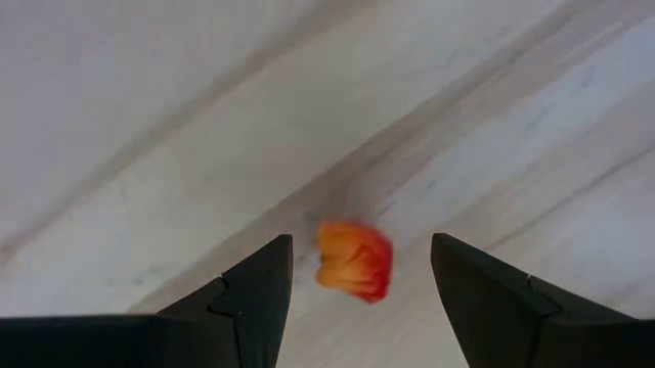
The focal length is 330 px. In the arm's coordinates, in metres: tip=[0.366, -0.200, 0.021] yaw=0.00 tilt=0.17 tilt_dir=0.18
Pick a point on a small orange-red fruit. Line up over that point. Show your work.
Small orange-red fruit: pixel (354, 260)
Going straight down, the gripper lands at: (354, 232)
Gap right in the image ≈ -0.001 m
Gap up in the image ≈ -0.008 m
Image right, in the arm's axes = (cos(yaw), sin(yaw)) = (cos(0.00), sin(0.00)) = (1.000, 0.000)
Image up, in the arm's axes = (-sin(yaw), cos(yaw)) = (0.000, 1.000)
Move = gap right × image right + gap up × image up = -0.001 × (1.000, 0.000) + (-0.008) × (0.000, 1.000) = (-0.001, -0.008) m
Target = tip + move = (0.366, -0.200) + (-0.001, -0.008) = (0.365, -0.208) m
Length of the move = √((-0.001)² + (-0.008)²) = 0.008 m
Lined up before the move (within 0.02 m)? 0.008 < 0.02, so yes
